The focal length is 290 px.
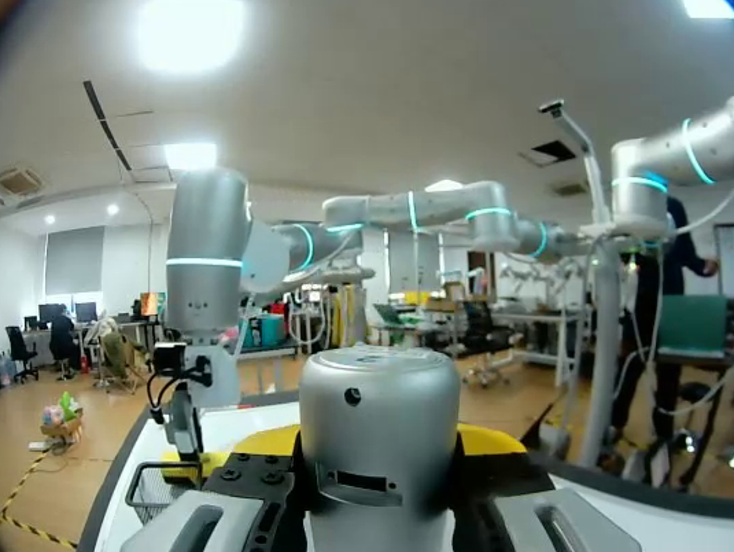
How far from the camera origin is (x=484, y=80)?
1736 mm

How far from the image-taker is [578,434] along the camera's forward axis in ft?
4.504

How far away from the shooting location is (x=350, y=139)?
2852 millimetres

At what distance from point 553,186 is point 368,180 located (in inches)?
109.83

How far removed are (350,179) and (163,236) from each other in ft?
11.131

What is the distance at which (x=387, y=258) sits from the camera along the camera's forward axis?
543.6 cm

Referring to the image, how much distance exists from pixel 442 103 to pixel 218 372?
258.5 centimetres

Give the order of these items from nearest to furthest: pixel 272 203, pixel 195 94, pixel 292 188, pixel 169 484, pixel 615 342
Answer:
pixel 169 484 < pixel 615 342 < pixel 195 94 < pixel 292 188 < pixel 272 203

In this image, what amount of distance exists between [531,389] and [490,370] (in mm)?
703

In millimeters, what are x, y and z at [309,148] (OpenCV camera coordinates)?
(-657, -1436, 3020)

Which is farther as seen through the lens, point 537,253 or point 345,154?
point 345,154

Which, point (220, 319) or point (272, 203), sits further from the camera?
point (272, 203)

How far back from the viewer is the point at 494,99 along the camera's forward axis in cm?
195.8

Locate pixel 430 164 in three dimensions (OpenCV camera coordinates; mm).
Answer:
(769, -1419, 3410)

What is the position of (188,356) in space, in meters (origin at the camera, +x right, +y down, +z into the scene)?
(-0.202, 0.085, 0.274)

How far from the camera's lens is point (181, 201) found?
0.909 ft

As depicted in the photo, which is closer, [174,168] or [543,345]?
[174,168]

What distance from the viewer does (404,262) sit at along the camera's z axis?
206.28 inches

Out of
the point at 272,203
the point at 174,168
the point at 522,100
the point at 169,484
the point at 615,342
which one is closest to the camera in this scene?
the point at 169,484

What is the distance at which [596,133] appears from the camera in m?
2.009

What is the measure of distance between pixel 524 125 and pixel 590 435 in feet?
8.769

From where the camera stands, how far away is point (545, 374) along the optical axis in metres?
2.795

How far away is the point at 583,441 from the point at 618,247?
0.729m
